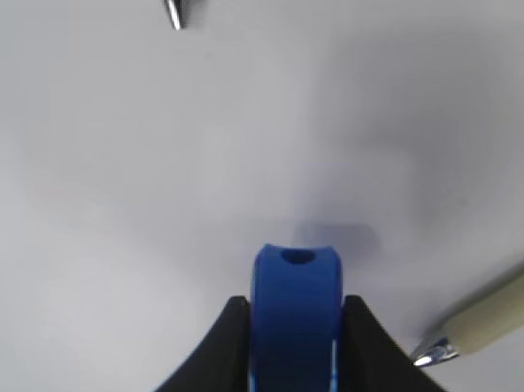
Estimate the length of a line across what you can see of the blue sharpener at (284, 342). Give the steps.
Real size ≈ 1.8 cm
Opposite edges: (251, 341), (336, 345)
Size in the image = √((336 - 251)² + (345 - 341)²) = 85 px
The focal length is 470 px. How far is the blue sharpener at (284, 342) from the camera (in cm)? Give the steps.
Distance = focal length × real size / size in the image = 470 × 1.8 / 85 = 10.0 cm
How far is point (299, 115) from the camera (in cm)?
12.2
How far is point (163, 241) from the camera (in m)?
0.147
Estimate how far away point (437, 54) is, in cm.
11.1
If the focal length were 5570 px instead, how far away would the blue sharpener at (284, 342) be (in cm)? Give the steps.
Distance = focal length × real size / size in the image = 5570 × 1.8 / 85 = 118.0 cm
